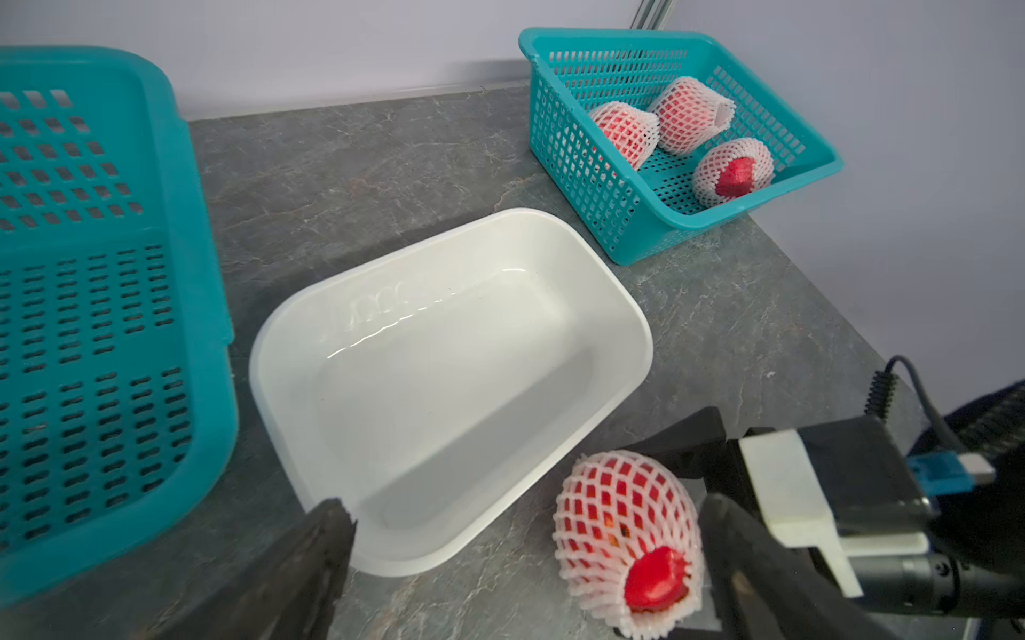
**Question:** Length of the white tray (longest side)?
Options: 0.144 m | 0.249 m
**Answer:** 0.249 m

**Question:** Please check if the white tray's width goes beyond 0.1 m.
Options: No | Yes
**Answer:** Yes

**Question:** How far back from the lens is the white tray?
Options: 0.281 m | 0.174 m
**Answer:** 0.281 m

